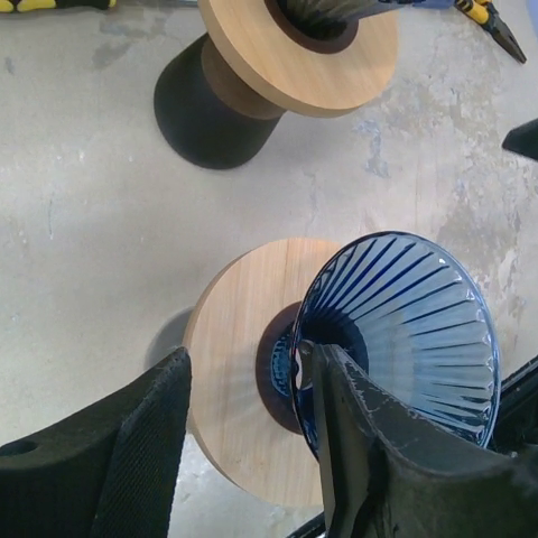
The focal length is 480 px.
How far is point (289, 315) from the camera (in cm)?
21.3
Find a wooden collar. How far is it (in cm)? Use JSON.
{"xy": [234, 359], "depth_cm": 19.9}
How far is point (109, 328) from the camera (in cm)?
31.1
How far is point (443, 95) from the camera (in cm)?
51.6
